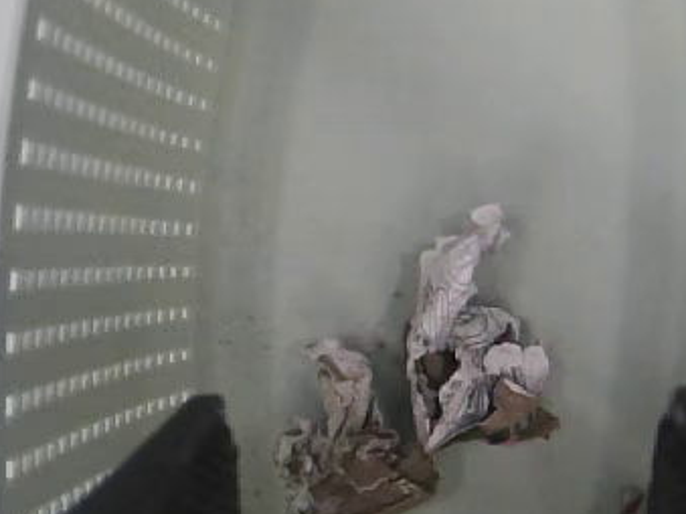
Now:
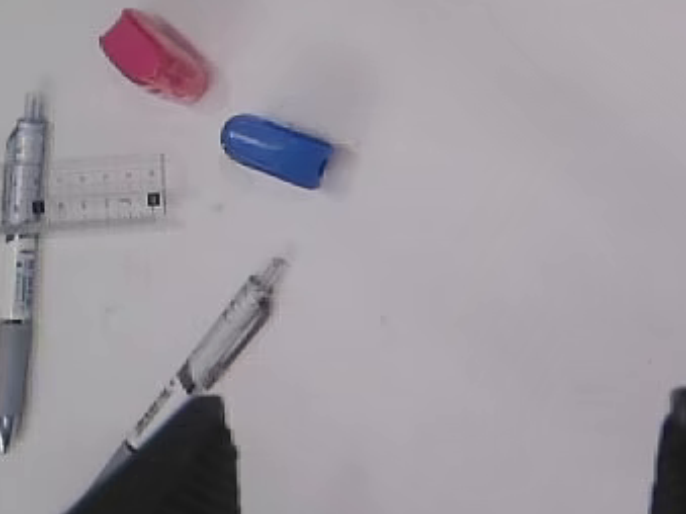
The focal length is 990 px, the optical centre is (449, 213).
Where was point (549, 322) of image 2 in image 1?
out of view
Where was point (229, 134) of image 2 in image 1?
out of view
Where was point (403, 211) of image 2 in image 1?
out of view
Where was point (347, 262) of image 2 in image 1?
out of view
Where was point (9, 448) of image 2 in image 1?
out of view
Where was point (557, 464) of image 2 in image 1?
out of view
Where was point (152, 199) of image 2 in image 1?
out of view
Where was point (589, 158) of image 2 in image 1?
out of view
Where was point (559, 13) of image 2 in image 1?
out of view
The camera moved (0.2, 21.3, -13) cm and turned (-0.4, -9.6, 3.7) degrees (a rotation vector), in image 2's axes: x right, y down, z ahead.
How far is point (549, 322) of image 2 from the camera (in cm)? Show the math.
In image 1: out of view, so can't triangulate
Depth ≈ 38.7 cm
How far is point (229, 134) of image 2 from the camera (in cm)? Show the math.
In image 1: out of view, so can't triangulate
Depth ≈ 37.2 cm
